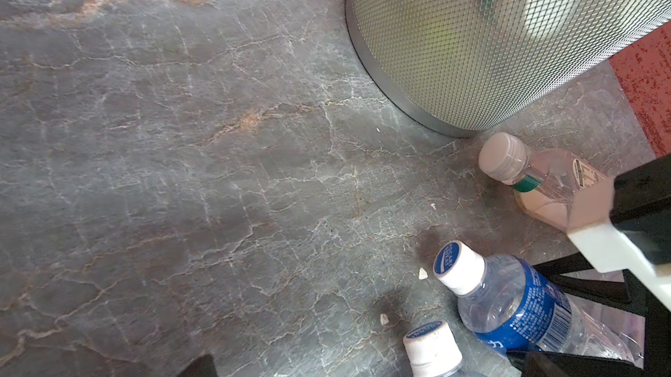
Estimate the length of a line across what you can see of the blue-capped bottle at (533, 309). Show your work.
Physical size ≈ 5.6 cm
Endpoints: (501, 351), (553, 284)
Size in the image = √((553 - 501)² + (351 - 284)²) = 85 px
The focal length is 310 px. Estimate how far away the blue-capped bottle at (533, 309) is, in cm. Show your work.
Depth = focal length · physical size / size in the image = 310 · 5.6 / 85 = 20.4 cm
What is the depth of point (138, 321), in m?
0.156
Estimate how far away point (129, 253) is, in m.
0.164
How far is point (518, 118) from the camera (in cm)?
39.3
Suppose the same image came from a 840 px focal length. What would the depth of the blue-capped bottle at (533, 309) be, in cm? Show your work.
Depth = focal length · physical size / size in the image = 840 · 5.6 / 85 = 55.3 cm
